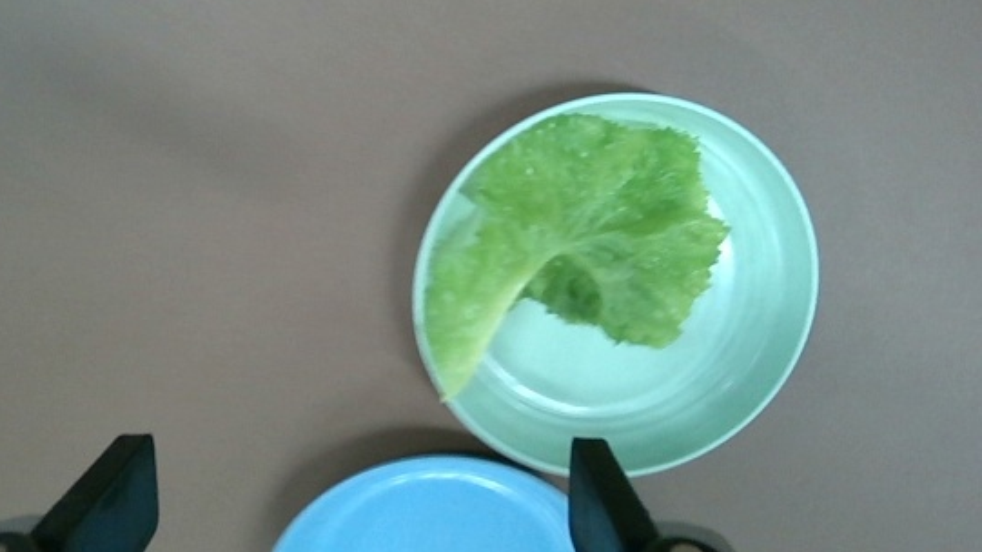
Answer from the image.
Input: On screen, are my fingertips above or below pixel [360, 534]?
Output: The fingertips appear above pixel [360, 534] in the 2D image.
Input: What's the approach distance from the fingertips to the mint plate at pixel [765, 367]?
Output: Something like 7.5 inches.
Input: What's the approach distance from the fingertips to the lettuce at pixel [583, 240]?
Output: Something like 6.9 inches.
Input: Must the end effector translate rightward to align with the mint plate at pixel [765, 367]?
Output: Yes
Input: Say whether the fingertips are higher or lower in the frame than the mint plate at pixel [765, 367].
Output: The fingertips are lower in the frame.
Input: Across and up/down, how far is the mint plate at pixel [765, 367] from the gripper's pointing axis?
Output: Shift 7.6 inches to the right and 1.4 inches down.
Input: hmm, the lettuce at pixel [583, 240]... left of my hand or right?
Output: That's right.
